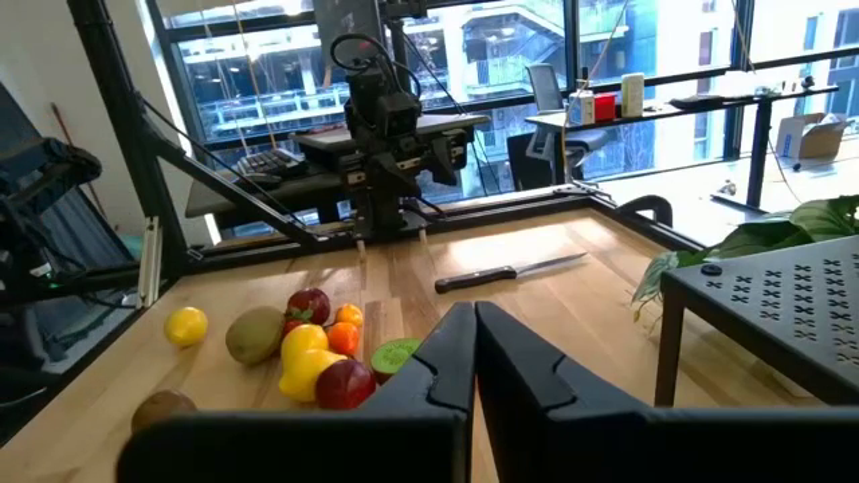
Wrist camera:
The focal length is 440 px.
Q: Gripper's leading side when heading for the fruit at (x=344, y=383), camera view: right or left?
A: Left
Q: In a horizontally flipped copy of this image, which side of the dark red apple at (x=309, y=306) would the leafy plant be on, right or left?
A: Left
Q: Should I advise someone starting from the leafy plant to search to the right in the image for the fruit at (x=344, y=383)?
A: No
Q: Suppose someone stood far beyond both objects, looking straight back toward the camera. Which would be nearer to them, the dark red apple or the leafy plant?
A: The dark red apple
